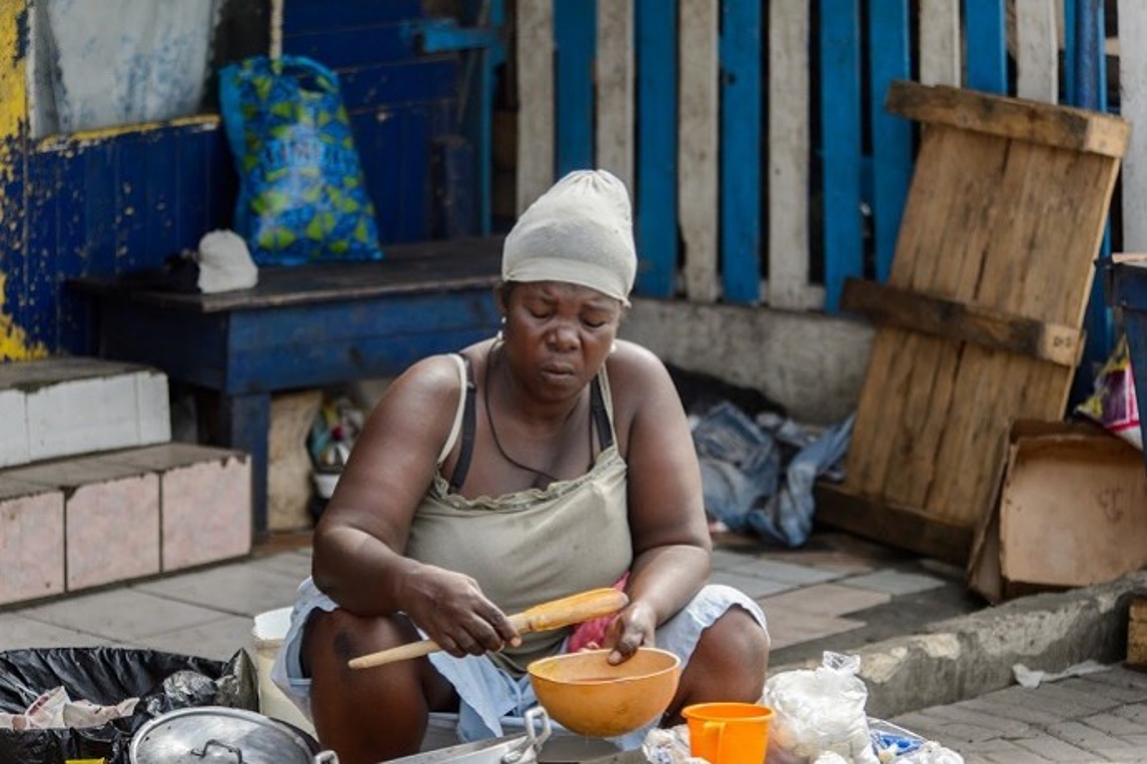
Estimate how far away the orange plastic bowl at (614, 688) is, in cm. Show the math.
Opposite edges: (530, 684), (682, 671)
True span ≈ 27.2 cm
Span in the image = √((682 − 530)² + (684 − 671)²) = 153 px
Focal length ≈ 2130 px
Distance = focal length × true span / span in the image = 2130 × 27.2 / 153 = 378.7 cm
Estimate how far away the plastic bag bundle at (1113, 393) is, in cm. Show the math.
Opposite edges: (1122, 336), (1122, 439)
True span ≈ 30.2 cm
Span in the image = 439 − 336 = 103 px
Distance = focal length × true span / span in the image = 2130 × 30.2 / 103 = 624.5 cm
